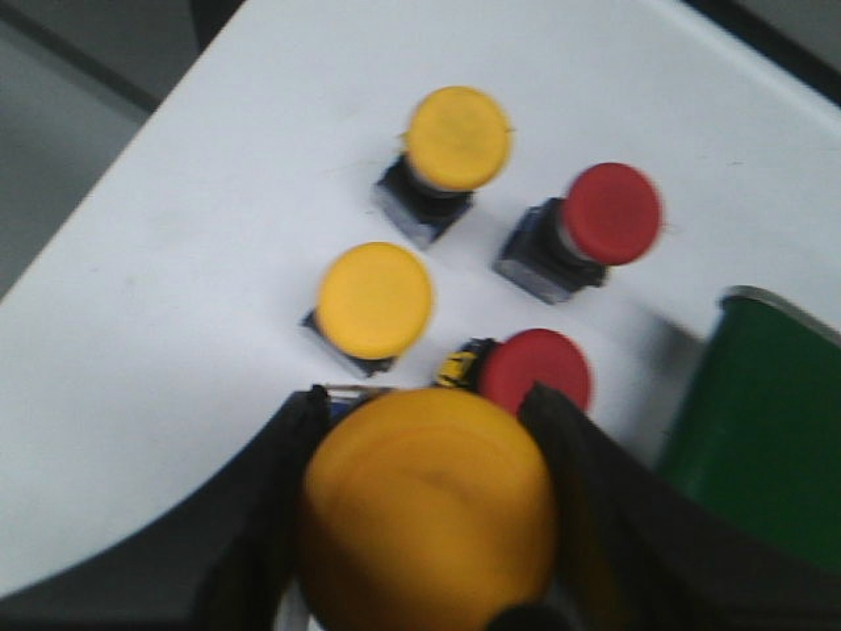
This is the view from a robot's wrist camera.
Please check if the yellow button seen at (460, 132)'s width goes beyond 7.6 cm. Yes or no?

no

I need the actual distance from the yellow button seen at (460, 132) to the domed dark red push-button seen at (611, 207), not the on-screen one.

6 cm

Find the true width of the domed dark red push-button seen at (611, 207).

3 cm

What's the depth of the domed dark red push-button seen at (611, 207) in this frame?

23 cm

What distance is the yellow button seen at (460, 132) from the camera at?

22 cm

